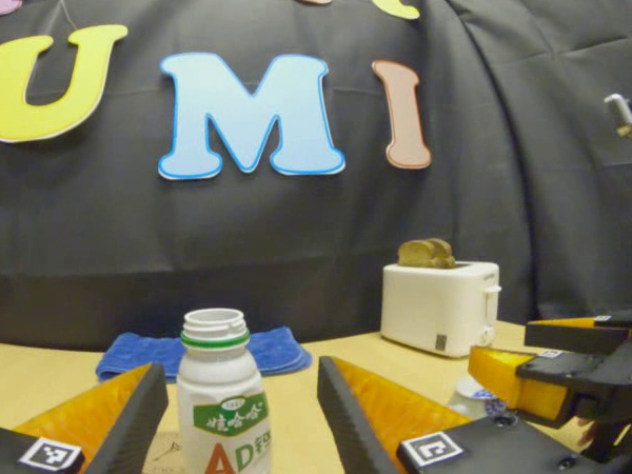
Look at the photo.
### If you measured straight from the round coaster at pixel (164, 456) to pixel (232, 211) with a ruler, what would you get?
~0.492 m

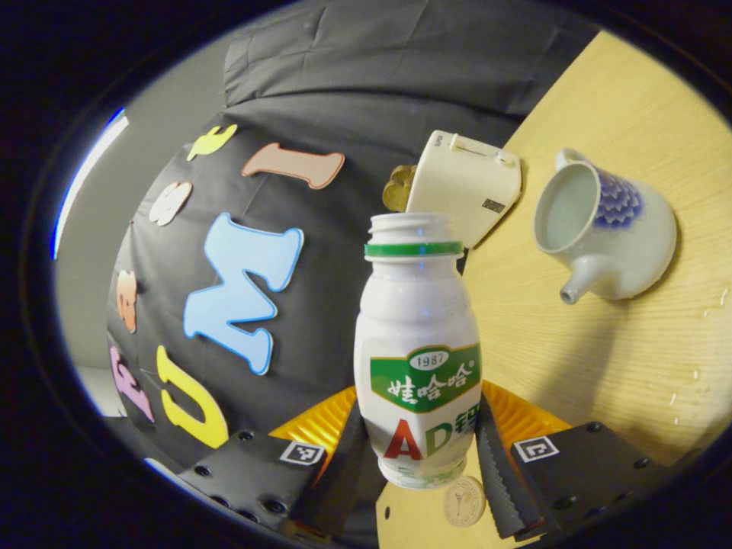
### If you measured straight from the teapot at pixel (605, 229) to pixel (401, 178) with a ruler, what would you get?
~0.427 m

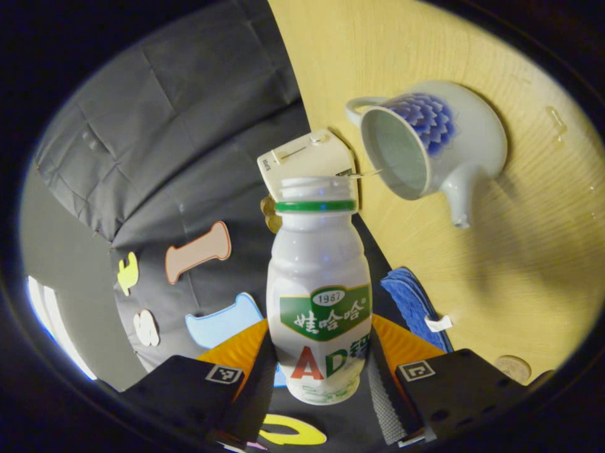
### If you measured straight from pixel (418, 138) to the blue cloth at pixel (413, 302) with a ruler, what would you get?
~0.383 m

